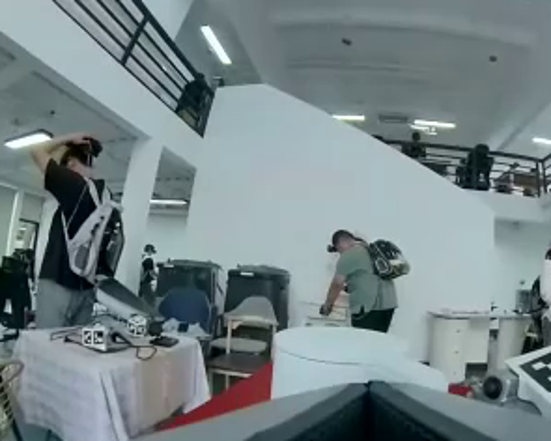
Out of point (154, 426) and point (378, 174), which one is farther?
point (378, 174)

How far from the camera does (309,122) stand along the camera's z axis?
3.330 m

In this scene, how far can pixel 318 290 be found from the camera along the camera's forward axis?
2.845m

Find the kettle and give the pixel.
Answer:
[333,352]

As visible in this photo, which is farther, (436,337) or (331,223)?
(331,223)

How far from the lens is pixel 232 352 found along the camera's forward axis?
2003 mm

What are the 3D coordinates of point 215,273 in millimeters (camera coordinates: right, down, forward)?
(-579, 496, 2750)

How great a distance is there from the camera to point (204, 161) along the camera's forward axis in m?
3.614

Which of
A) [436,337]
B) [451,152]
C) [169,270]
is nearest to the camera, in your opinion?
[436,337]

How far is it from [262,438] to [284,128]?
11.570 feet

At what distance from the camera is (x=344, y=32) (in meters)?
4.232

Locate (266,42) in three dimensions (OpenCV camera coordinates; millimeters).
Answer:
(-307, -3056, 4654)

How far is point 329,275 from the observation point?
2.851m

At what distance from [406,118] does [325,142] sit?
3.416 meters

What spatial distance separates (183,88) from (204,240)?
1917 millimetres

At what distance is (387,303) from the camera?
2.192m

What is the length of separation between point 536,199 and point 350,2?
4404mm

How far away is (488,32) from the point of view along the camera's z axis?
10.297ft
